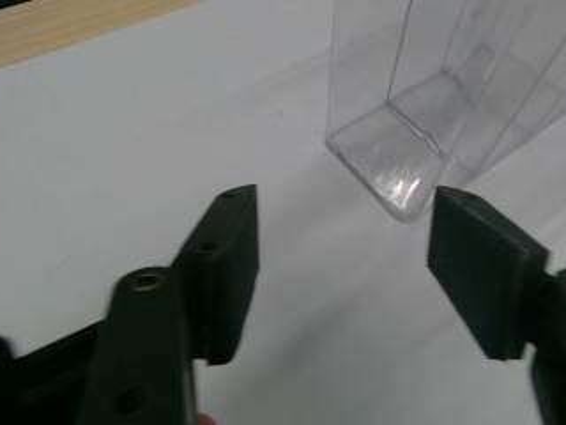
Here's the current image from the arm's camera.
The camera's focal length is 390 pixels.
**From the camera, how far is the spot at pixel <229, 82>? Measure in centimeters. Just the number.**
21.2

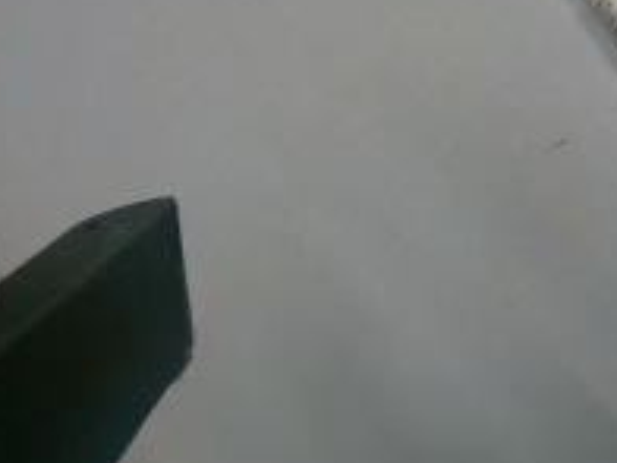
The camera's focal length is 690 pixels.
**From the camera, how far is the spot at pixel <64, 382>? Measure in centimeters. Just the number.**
7.5

